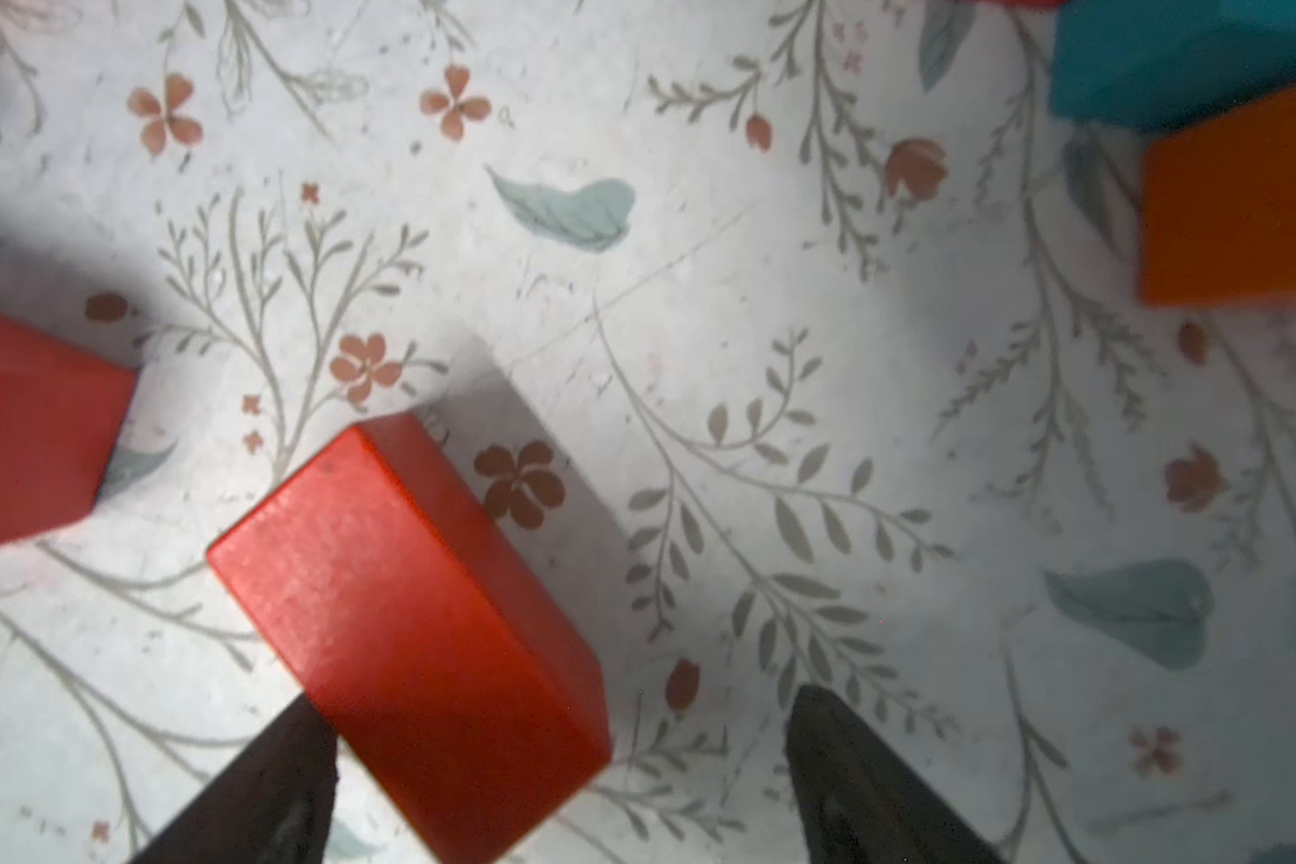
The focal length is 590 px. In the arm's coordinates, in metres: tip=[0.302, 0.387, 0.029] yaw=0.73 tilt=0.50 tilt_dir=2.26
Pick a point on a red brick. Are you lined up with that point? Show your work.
Red brick: at (408, 637)
Going straight down, the gripper lands at: (575, 725)
Error right in the image ~ -0.024 m
Error up in the image ~ 0.017 m
Image right, in the arm's axes = (cos(yaw), sin(yaw)) = (cos(0.73), sin(0.73)) = (0.745, 0.667)
Image up, in the arm's axes = (-sin(yaw), cos(yaw)) = (-0.667, 0.745)
Move = error right * image right + error up * image up = -0.024 * (0.745, 0.667) + 0.017 * (-0.667, 0.745) = (-0.029, -0.003) m
Goal = tip + move = (0.302, 0.387) + (-0.029, -0.003) = (0.273, 0.384) m
Length of the move = sqrt((-0.029)**2 + (-0.003)**2) = 0.029 m
Lined up (within 0.02 m)? 0.029 >= 0.02, so no
